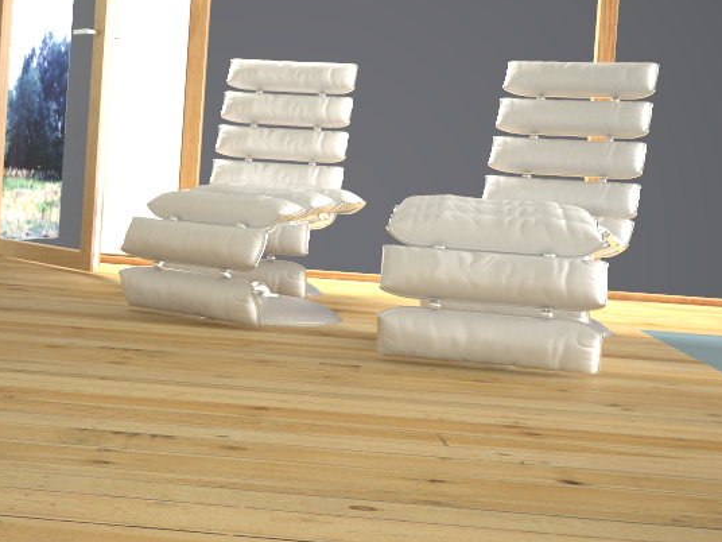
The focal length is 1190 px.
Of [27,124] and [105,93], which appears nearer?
[105,93]

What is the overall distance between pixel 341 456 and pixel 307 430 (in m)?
0.19

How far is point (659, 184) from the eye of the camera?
559 cm

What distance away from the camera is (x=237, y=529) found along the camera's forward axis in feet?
5.09

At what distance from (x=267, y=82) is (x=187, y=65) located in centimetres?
55

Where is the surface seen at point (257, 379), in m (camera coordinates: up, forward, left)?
(-0.24, 2.69, 0.23)

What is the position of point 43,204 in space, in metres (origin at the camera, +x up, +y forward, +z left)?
(0.29, 5.16, 1.39)

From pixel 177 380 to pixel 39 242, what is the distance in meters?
2.81

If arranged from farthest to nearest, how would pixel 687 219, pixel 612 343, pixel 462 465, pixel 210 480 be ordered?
pixel 687 219 → pixel 612 343 → pixel 462 465 → pixel 210 480

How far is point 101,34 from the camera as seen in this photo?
15.8 feet

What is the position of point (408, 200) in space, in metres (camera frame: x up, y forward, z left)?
(0.21, 3.50, -0.14)

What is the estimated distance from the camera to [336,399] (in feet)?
8.27

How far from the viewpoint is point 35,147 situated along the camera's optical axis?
17.1 feet

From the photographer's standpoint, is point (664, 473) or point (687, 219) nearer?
point (664, 473)

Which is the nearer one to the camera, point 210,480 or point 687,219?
point 210,480

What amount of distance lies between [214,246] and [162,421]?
55.6 inches

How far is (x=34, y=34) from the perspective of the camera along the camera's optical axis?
522 centimetres

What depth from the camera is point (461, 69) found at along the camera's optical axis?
5.54 metres

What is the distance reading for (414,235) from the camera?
317 centimetres

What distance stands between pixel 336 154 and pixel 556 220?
1.96 metres

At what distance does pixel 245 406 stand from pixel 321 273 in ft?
10.6

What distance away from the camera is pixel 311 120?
200 inches

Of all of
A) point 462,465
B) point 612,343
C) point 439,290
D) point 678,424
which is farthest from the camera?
point 612,343
